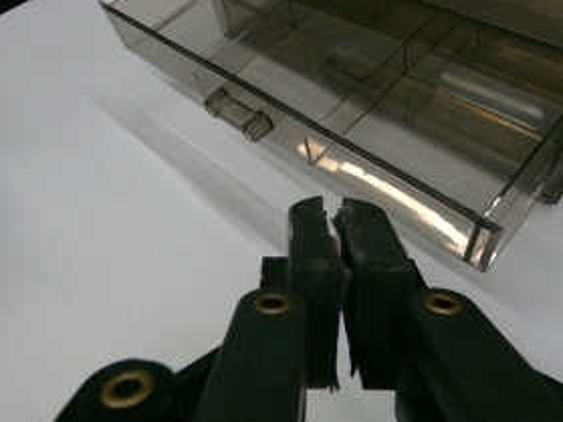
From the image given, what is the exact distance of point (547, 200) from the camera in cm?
18.7

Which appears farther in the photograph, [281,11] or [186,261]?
[281,11]

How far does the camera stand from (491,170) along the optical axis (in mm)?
205

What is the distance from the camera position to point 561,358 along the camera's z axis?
153 millimetres

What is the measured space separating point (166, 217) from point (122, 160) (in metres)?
0.05

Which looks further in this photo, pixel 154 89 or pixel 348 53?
pixel 154 89

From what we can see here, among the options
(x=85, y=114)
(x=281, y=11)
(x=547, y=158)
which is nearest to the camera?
(x=547, y=158)

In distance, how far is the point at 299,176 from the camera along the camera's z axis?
221 millimetres

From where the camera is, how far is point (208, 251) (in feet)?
0.67

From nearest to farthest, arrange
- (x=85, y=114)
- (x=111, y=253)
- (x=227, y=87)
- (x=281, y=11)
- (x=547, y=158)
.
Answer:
(x=547, y=158) → (x=227, y=87) → (x=111, y=253) → (x=281, y=11) → (x=85, y=114)

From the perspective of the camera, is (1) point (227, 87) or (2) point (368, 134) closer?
(1) point (227, 87)

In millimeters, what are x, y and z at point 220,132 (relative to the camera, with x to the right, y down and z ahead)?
(-34, -45, 249)

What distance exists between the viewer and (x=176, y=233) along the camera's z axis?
0.698 feet

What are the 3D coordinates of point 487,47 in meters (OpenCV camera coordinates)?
(0.078, -0.062, 0.162)

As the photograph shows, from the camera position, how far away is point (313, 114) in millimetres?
245

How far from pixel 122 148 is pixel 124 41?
2.35 inches

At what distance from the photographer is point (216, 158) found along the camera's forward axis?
0.779ft

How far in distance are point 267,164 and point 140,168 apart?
71 mm

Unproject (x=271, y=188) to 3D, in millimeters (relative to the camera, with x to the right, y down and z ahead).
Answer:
(-5, -11, 219)

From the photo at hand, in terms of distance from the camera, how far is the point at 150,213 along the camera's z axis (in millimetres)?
223

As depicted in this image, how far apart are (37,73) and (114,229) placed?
6.57 inches

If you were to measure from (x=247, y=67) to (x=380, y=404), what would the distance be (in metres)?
0.21
